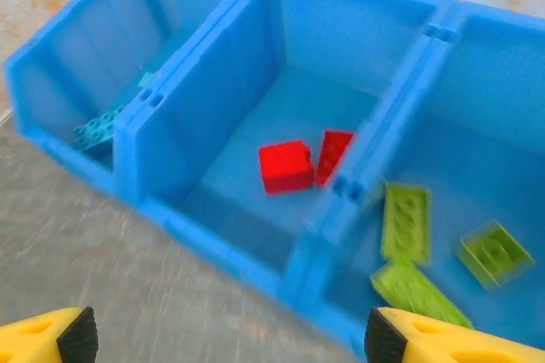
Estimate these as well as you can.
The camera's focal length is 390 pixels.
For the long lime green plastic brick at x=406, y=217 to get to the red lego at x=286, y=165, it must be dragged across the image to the left.
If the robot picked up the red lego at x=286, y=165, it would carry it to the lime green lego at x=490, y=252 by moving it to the right in the frame.
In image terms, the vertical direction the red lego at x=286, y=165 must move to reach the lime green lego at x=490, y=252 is down.
